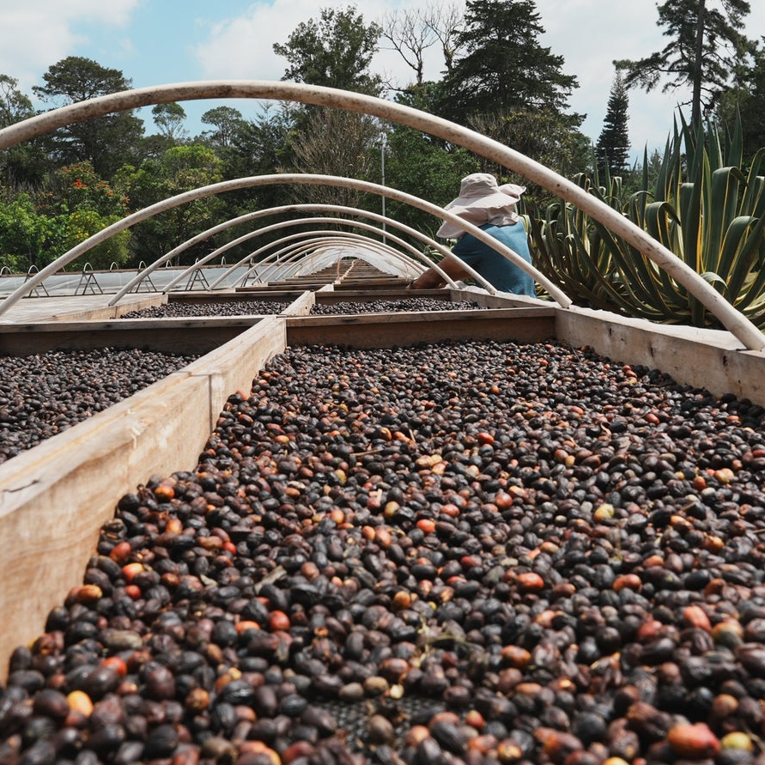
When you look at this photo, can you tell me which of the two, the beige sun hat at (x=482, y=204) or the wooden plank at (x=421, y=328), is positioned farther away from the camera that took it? the beige sun hat
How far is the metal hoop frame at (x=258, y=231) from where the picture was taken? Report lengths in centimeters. roughly 391 centimeters
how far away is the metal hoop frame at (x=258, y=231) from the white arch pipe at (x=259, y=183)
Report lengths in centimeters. roughly 96 centimeters
